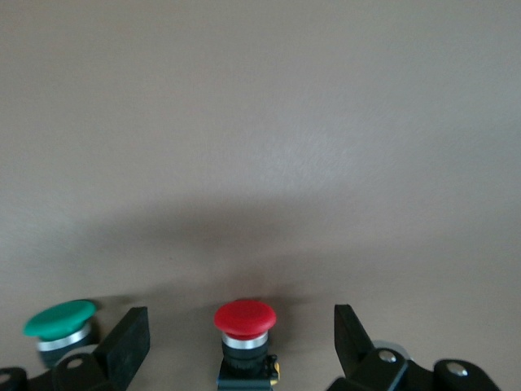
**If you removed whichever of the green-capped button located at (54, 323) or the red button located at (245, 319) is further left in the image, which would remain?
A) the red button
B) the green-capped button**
A)

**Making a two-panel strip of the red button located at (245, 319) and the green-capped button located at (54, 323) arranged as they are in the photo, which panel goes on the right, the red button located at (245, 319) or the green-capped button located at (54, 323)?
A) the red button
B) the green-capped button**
A)

